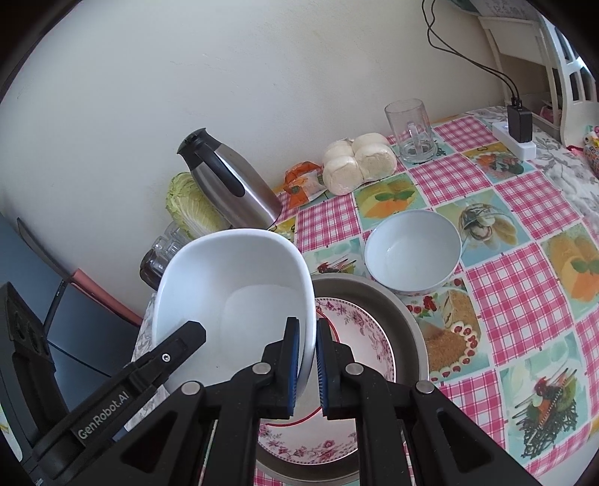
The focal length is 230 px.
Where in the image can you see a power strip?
[525, 151]

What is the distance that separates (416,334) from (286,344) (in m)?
0.132

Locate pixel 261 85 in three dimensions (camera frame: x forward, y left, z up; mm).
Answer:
(429, 103, 435)

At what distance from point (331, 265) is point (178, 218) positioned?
41.0 centimetres

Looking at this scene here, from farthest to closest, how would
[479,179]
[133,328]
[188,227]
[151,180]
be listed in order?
[133,328] > [151,180] > [188,227] > [479,179]

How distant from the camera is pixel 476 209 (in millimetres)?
261

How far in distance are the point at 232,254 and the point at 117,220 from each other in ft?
3.117

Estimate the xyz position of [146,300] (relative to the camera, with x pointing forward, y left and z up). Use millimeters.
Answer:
(1186, 988, -231)

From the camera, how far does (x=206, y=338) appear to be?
0.503 ft

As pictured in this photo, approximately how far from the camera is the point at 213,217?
55.3 centimetres

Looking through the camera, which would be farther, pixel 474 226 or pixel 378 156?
pixel 378 156

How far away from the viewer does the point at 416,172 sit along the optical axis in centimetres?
36.8

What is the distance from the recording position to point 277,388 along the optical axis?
7.1 centimetres

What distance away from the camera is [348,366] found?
0.257 ft

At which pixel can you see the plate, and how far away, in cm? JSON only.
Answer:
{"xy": [359, 329], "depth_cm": 22.4}

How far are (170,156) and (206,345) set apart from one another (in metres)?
0.655

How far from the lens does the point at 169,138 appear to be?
0.513 m

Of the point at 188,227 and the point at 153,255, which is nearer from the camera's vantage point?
the point at 188,227

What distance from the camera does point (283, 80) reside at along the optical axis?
42.2 centimetres

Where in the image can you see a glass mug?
[410,131]

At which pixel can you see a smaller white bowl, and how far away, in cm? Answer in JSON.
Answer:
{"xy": [412, 250], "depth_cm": 26.0}
